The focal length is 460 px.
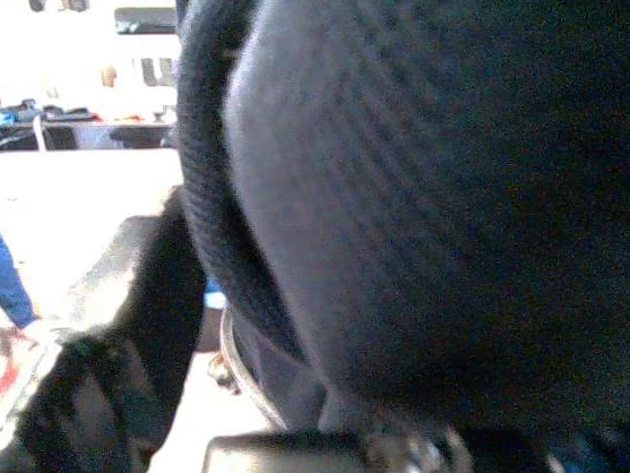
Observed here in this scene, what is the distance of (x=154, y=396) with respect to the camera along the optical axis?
0.064 m

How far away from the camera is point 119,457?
0.202 ft

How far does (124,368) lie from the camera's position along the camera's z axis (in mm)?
59

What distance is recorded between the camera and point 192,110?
60 mm

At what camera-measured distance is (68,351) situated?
5.6cm

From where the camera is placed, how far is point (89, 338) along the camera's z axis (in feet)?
0.186

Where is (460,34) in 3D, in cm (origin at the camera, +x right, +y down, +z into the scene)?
(1.6, -2.2, 4.9)

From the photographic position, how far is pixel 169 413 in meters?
0.067

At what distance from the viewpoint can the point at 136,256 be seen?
0.065 meters

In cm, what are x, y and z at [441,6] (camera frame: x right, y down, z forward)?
(1.4, -2.5, 4.8)

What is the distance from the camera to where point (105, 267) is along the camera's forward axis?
0.212ft

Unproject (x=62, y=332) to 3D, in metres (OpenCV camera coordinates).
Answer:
(-0.031, 0.012, 0.058)
